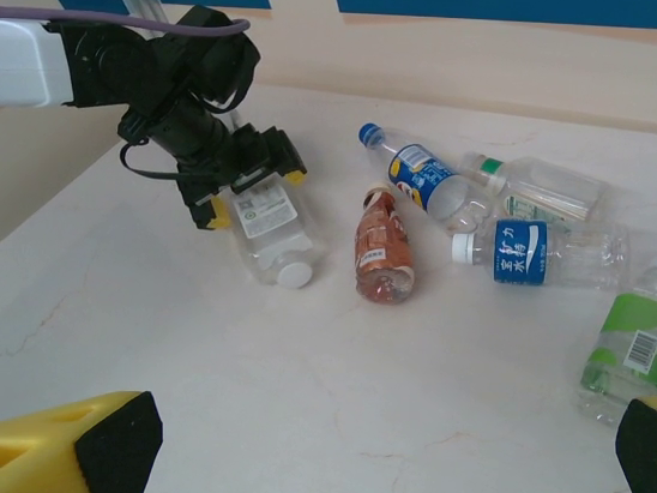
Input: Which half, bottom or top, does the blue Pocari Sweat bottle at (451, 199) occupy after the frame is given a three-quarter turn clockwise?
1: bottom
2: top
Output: 2: top
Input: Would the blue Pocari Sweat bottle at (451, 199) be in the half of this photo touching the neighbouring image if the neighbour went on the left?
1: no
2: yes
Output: 1: no
